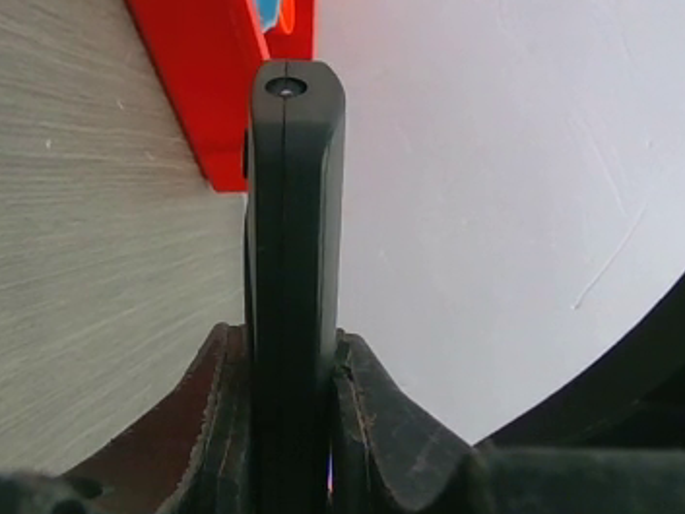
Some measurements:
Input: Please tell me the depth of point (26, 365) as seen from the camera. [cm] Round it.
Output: The distance from the camera to point (26, 365) is 31 centimetres.
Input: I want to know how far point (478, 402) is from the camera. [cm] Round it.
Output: The camera is separated from point (478, 402) by 76 centimetres.
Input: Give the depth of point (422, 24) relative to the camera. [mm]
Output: Point (422, 24) has a depth from the camera of 736 millimetres.
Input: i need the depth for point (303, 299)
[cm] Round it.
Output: The estimated depth of point (303, 299) from the camera is 10 centimetres.
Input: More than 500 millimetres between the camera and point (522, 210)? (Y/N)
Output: Y
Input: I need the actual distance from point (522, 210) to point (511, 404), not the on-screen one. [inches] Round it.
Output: The distance of point (522, 210) from point (511, 404) is about 8 inches.
